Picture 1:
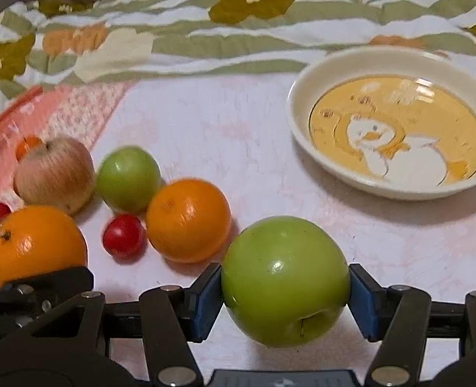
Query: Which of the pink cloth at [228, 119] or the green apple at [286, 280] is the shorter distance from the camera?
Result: the green apple
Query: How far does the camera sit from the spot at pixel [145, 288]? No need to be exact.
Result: 10 in
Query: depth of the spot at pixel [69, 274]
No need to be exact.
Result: 6 in
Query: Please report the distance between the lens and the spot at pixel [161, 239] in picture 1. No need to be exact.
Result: 9 in
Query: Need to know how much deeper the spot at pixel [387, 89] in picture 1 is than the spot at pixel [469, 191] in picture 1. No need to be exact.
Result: 3 in
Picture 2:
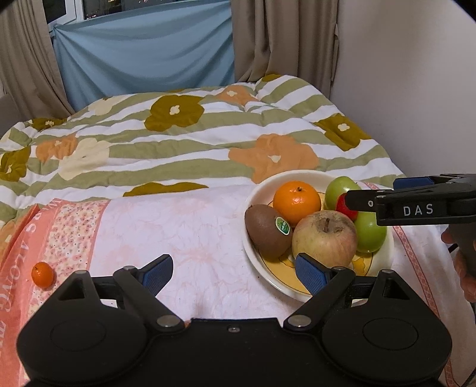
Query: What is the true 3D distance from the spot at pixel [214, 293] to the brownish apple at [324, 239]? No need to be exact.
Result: 5 in
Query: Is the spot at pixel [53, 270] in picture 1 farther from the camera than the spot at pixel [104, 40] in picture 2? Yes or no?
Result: no
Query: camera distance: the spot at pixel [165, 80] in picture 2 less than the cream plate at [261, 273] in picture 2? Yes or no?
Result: no
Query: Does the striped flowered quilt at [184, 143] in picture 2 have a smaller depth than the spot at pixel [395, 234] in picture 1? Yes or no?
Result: no
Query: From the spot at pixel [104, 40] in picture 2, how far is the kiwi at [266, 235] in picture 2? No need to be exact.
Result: 59 in
